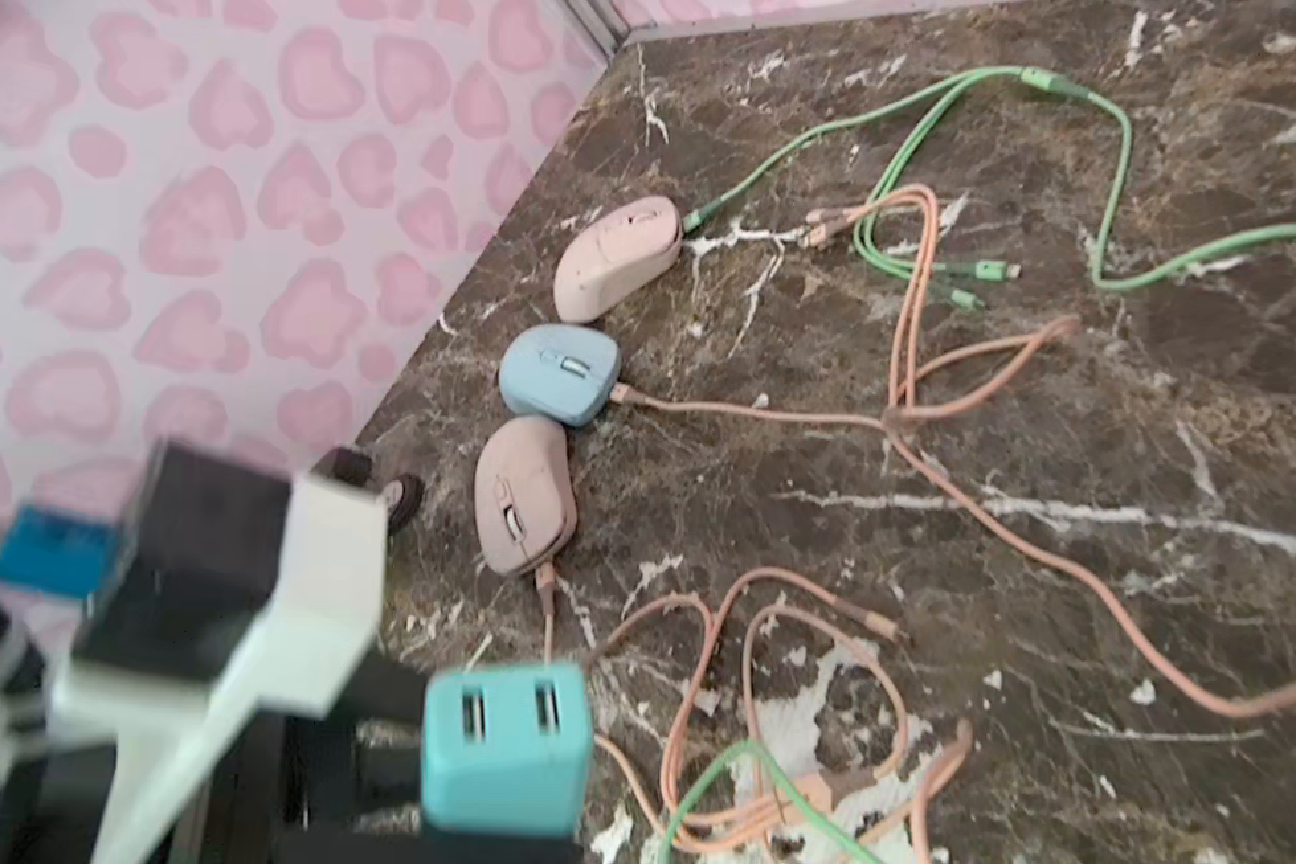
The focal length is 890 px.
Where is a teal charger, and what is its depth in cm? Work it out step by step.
Position in the image: (509, 717)
Endpoints: (422, 747), (590, 751)
Span in pixels = sqrt((590 - 422)^2 + (751 - 747)^2) = 168 px
Actual span ≈ 4.0 cm
Depth = focal length * actual span / span in pixels = 890 * 4.0 / 168 = 21.2 cm
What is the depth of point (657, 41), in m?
0.800
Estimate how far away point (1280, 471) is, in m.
0.327
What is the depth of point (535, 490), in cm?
51.6
